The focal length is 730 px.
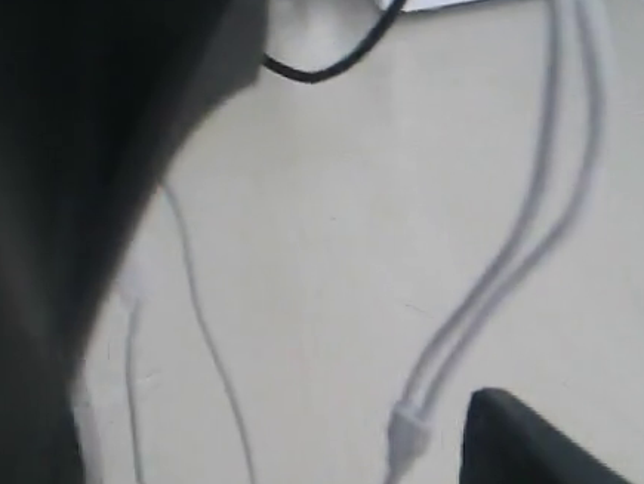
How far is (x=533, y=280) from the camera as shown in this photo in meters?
0.574

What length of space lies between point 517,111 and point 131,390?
534 millimetres

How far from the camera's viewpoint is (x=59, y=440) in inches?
4.00

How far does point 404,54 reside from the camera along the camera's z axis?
3.381ft

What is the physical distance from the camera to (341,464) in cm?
44.7

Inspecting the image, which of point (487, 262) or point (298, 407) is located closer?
point (298, 407)

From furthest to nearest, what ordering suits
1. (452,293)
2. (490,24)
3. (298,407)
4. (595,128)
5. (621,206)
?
1. (490,24)
2. (595,128)
3. (621,206)
4. (452,293)
5. (298,407)

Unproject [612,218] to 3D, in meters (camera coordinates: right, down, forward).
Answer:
(0.241, -0.020, 0.630)

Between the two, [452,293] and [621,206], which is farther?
[621,206]

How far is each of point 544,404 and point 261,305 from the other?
0.748 feet

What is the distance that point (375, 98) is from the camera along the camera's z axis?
91.7 centimetres

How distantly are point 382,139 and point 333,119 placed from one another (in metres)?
0.090

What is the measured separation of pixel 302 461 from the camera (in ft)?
1.484

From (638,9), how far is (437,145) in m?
0.454

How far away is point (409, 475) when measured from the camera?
0.435m

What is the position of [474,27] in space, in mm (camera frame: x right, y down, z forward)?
(219, -311, 1077)

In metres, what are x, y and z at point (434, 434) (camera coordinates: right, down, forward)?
(0.069, 0.119, 0.459)

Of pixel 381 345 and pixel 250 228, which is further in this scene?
pixel 250 228

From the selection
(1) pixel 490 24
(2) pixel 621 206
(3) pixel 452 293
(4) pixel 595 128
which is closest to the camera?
(3) pixel 452 293

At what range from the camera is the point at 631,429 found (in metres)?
0.446

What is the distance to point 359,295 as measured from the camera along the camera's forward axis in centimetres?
58.5

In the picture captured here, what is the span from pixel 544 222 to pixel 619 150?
0.493 ft

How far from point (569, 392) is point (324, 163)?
390 mm
